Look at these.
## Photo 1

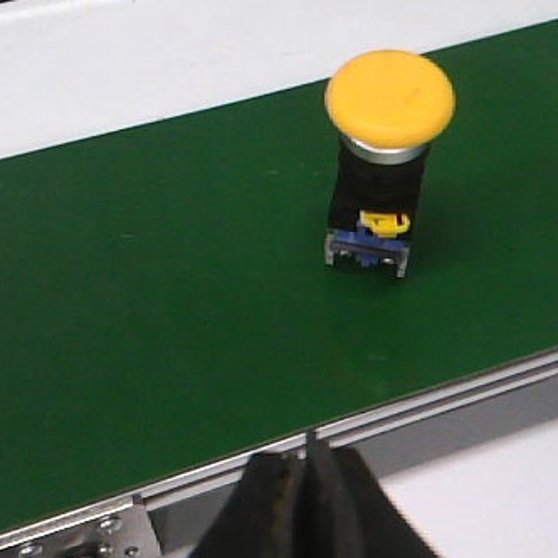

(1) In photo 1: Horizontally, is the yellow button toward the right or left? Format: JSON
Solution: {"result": "right"}
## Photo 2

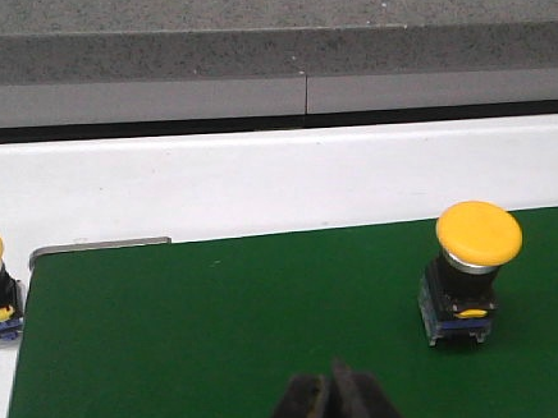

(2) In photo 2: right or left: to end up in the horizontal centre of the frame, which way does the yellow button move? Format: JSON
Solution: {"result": "left"}
